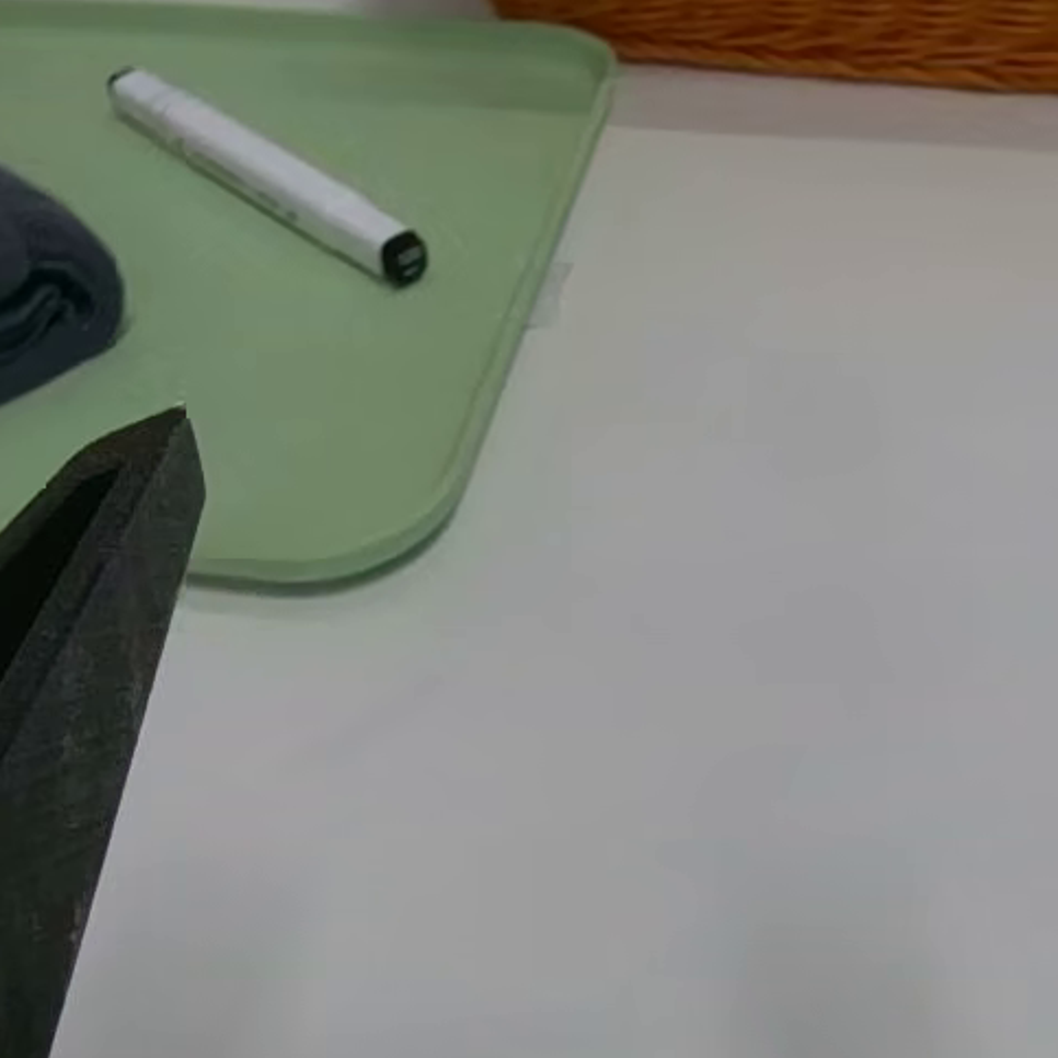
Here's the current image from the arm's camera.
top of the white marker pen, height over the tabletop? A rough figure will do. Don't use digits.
eighteen millimetres
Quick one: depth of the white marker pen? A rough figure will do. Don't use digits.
four hundred eight millimetres
